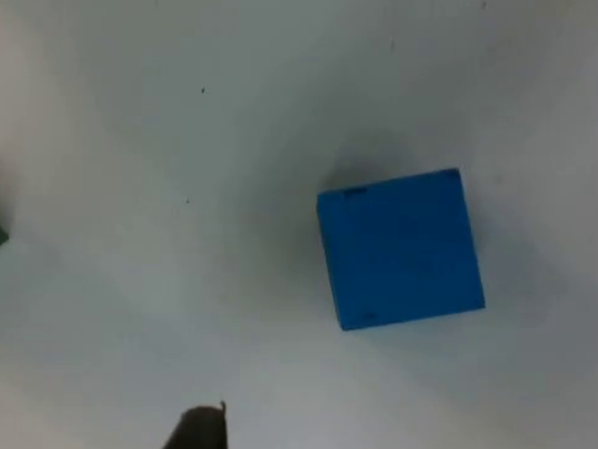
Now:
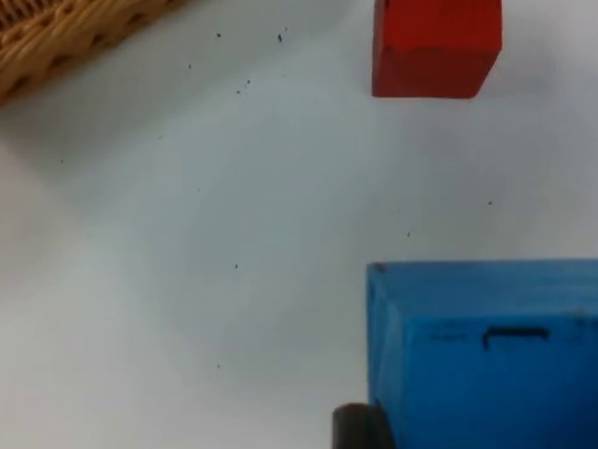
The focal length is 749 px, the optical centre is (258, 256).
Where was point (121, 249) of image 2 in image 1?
[74, 76]
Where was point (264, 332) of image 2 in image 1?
[234, 162]
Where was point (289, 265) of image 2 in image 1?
[259, 88]
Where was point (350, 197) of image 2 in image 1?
[326, 7]
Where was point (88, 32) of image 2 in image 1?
out of view
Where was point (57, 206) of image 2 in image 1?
[0, 29]
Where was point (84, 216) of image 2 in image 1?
[31, 39]
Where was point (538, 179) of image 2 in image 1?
out of view
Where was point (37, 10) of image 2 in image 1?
out of view
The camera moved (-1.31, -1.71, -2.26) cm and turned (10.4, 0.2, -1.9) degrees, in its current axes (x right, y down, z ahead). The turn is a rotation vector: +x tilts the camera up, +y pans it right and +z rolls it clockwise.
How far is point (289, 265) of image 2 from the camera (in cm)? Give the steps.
Match in image 1: (259, 88)
Lens distortion: small
With the camera's turn undone = (259, 88) rotated by (-10.4, -0.2, 1.9) degrees = (260, 227)
Shift in y = 227 - 265 = -38 px
Pixels from centre = 227 - 256 = -29 px
Depth = (focal length * move down - pixels from centre * move ahead) / shift = (749 * (-1.71) - (-29) * (-2.26)) / (-38) = (-1280.79 - 65.54) / (-38) = -1346.33 / (-38) = 35.4 cm
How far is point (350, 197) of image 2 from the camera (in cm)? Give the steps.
Match in image 1: (326, 7)
Lens distortion: small
With the camera's turn undone = (326, 7) rotated by (-10.4, -0.2, 1.9) degrees = (326, 153)
Shift in y = 153 - 197 = -44 px
Pixels from centre = 153 - 256 = -103 px
Depth = (focal length * move down - pixels from centre * move ahead) / shift = (749 * (-1.71) - (-103) * (-2.26)) / (-44) = (-1280.79 - 232.78) / (-44) = -1513.57 / (-44) = 34.4 cm
